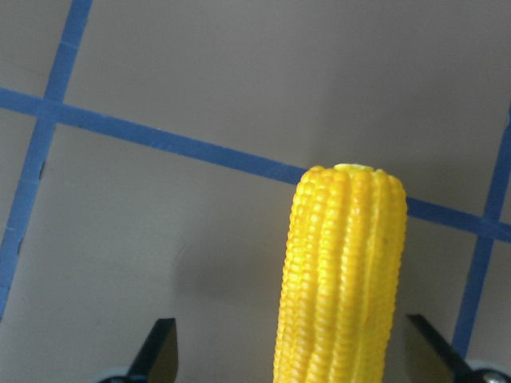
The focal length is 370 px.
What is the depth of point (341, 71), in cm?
19.4
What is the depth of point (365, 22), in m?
0.195
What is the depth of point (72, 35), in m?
0.186
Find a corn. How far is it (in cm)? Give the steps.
Location: (348, 211)
Endpoints: (283, 269), (396, 284)
Size in pixels = sqrt((396 - 283)^2 + (284 - 269)^2) = 114 px
Physical size: about 4.8 cm
Depth = focal length * physical size / size in pixels = 370 * 4.8 / 114 = 15.6 cm
